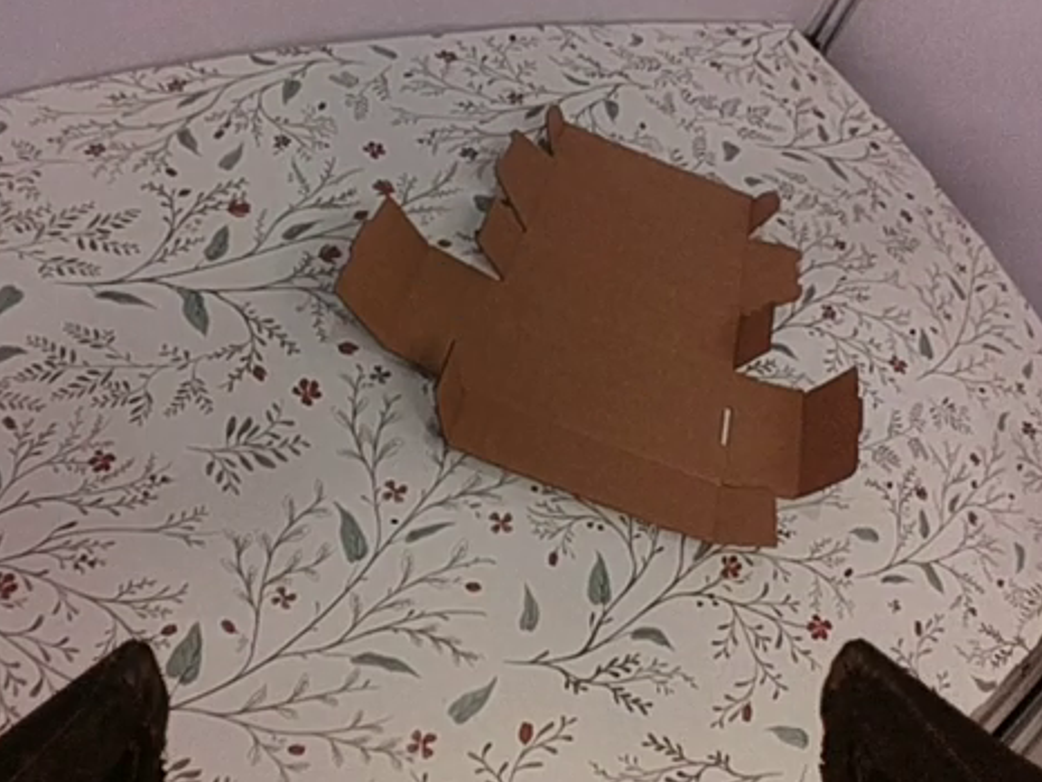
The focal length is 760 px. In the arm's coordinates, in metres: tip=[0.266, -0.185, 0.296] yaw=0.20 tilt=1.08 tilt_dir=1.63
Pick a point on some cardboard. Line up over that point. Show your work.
Cardboard: at (585, 361)
Going straight down, the gripper lands at: (345, 760)
Gap right in the picture: about 0.137 m
Gap up in the picture: about 0.252 m
Picture right, in the arm's axes = (cos(yaw), sin(yaw)) = (cos(0.20), sin(0.20)) = (0.980, 0.199)
Picture up, in the arm's axes = (-sin(yaw), cos(yaw)) = (-0.199, 0.980)
Move = gap right * picture right + gap up * picture up = 0.137 * (0.980, 0.199) + 0.252 * (-0.199, 0.980) = (0.084, 0.274) m
Goal = tip + move = (0.266, -0.185) + (0.084, 0.274) = (0.350, 0.089) m
Length of the move = sqrt(0.084^2 + 0.274^2) = 0.287 m
Lined up before moving (within 0.02 m)? 0.287 >= 0.02, so no
